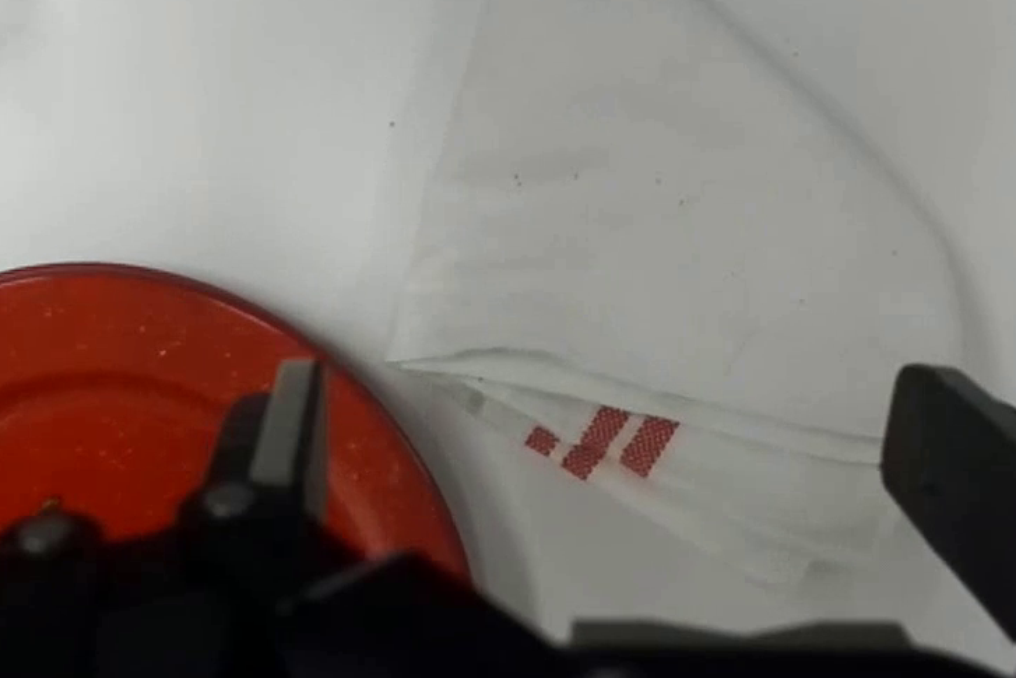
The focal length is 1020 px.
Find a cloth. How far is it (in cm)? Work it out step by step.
Pixel: (688, 183)
Edges: (559, 460), (795, 77)
Apparent size = sqrt((795 - 559)**2 + (460 - 77)**2) = 450 px
True size ~ 15.3 cm
Distance from the camera = focal length * true size / apparent size = 1020 * 15.3 / 450 = 34.7 cm
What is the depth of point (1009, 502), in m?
0.131
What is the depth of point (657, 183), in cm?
35.0
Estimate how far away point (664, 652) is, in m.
0.091
